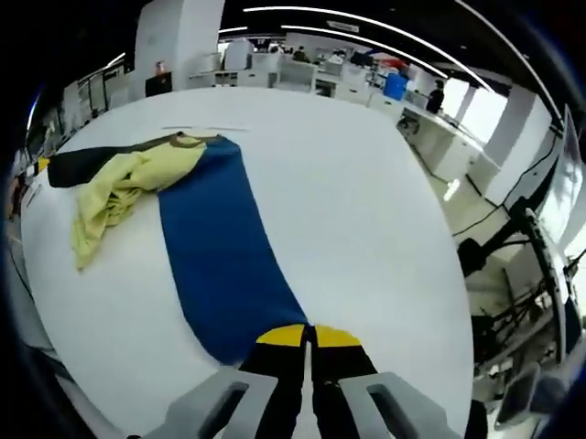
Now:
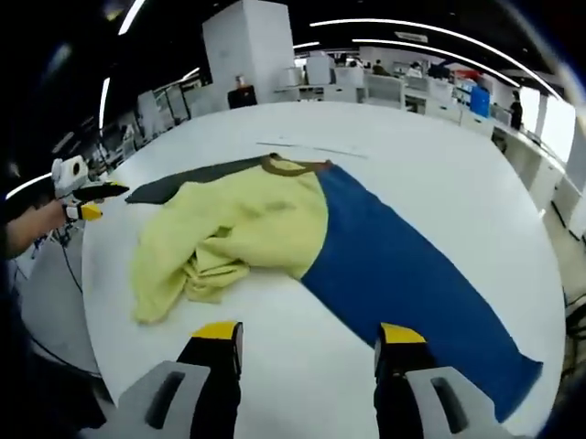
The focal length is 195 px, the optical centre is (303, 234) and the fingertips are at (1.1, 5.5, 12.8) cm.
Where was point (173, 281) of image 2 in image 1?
[101, 216]
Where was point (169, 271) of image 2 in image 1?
[98, 211]
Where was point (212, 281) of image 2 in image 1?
[126, 202]
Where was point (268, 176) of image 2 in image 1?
[172, 149]
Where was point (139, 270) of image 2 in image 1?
[76, 222]
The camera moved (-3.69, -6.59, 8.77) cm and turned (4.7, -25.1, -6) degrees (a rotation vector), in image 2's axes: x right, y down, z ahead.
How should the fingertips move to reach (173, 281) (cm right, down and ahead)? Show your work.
Match in image 1: (101, 216)
Lens distortion: too large to triangulate
Depth by eye ≈ 16.0 cm
Right of the camera ≈ -13.1 cm
Down from the camera ≈ 4.7 cm
From the fingertips = (right, down, depth) − fingertips = (-13.1, 4.7, 16.0) − (1.1, 5.5, 12.8) = (-14.2, -0.8, 3.2) cm
Between the fingers? no
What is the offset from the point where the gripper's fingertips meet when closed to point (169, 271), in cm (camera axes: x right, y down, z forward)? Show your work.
Match in image 1: (98, 211)
Lens distortion: too large to triangulate
Depth by eye ≈ 15.4 cm
Right of the camera ≈ -13.0 cm
Down from the camera ≈ 3.5 cm
From the fingertips = (right, down, depth) − fingertips = (-13.0, 3.5, 15.4) − (1.1, 5.5, 12.8) = (-14.1, -2.0, 2.6) cm
Between the fingers? no
